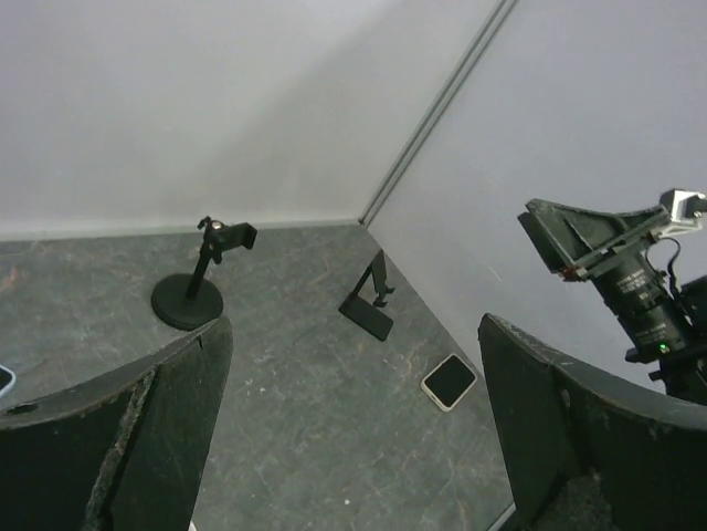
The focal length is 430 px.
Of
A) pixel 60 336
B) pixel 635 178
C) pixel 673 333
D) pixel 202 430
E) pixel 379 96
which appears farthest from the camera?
pixel 379 96

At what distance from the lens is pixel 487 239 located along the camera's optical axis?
3.177 feet

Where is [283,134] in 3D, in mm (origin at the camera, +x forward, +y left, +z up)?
(829, 147, 253)

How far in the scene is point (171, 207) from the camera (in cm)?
81.0

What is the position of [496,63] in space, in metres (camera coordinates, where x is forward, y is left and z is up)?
(0.912, -0.290, 0.431)

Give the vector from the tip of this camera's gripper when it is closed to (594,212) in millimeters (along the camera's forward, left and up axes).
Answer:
(284, -238, 73)

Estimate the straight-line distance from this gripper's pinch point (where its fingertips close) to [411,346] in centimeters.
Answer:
78.6

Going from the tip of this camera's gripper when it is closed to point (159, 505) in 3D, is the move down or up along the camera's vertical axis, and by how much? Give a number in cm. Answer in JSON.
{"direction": "down", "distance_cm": 3.4}

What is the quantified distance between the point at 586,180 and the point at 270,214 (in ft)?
2.147

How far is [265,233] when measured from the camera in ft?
3.083

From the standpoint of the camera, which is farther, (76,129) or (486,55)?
(486,55)

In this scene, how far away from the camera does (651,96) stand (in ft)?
2.399

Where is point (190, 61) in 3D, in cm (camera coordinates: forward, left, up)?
(62.7, 24.7, 30.0)

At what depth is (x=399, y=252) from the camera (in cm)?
114.0

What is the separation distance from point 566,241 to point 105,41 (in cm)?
60.6

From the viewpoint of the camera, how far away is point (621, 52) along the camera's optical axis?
2.474 feet

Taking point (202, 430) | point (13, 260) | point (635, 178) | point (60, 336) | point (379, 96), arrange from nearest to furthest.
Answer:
point (202, 430), point (60, 336), point (13, 260), point (635, 178), point (379, 96)

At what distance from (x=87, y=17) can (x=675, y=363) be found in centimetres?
76.8

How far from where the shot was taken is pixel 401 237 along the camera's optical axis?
113.8cm

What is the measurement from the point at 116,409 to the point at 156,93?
673 millimetres

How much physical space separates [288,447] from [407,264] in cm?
59.9

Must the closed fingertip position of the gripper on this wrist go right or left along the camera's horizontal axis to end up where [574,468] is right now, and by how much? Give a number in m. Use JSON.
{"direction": "right", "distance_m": 0.043}

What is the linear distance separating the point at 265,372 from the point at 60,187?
1.394 ft

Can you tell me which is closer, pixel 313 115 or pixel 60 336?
pixel 60 336

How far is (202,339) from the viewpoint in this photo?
121mm

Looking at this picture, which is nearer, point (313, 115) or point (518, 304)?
point (313, 115)

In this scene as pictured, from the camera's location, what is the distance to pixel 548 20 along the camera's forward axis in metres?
0.831
